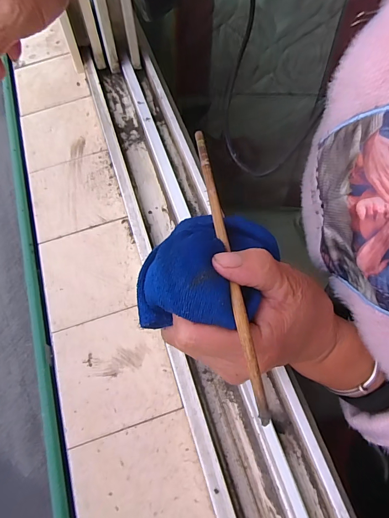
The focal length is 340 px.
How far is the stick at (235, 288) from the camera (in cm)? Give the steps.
Edge pixels: (198, 130), (266, 425)
Physical size ≈ 19.5 cm
Size in pixels = √((266 − 198)² + (425 − 130)²) = 303 px
Depth = focal length × physical size ÷ size in pixels = 340 × 19.5 ÷ 303 = 21.9 cm
